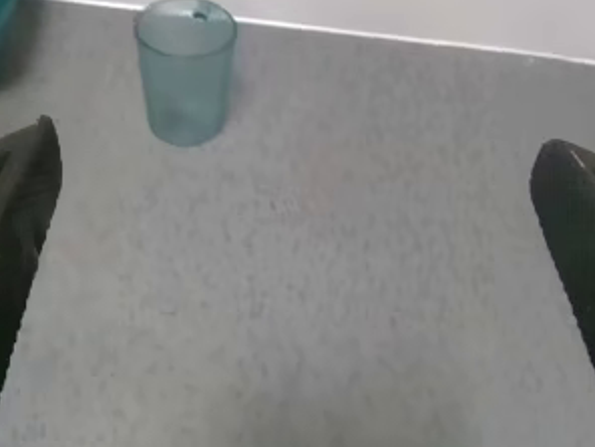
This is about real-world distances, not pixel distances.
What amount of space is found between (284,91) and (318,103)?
37 mm

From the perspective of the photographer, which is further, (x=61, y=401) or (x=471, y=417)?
(x=471, y=417)

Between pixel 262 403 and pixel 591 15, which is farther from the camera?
pixel 591 15

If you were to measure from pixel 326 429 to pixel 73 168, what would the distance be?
1.006ft

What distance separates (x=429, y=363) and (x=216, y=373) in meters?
0.153

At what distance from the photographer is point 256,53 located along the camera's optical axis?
68.8 centimetres

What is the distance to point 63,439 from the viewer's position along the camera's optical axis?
0.418 meters

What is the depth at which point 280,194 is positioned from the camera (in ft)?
1.863

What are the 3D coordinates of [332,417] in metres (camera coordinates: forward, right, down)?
(0.452, 0.022, 0.130)

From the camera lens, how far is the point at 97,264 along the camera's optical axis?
50.1 centimetres

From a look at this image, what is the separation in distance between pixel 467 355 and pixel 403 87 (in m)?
0.299

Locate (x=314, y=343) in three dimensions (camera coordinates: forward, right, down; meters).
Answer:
(0.485, 0.011, 0.086)

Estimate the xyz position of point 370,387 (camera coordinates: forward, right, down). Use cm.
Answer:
(46.9, 5.0, 11.3)

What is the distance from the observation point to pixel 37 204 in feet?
0.348

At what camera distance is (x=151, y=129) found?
0.598 metres

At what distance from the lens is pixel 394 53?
0.714 meters

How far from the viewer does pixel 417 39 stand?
0.730m

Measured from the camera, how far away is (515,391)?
1.580ft

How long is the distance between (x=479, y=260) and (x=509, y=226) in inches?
2.02

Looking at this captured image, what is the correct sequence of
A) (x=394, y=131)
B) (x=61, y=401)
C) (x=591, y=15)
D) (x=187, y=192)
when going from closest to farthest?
(x=61, y=401) < (x=187, y=192) < (x=394, y=131) < (x=591, y=15)

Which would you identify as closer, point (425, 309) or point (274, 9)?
point (425, 309)

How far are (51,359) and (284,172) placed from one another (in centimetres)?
25.3

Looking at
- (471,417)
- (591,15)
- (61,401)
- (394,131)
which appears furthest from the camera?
(591,15)
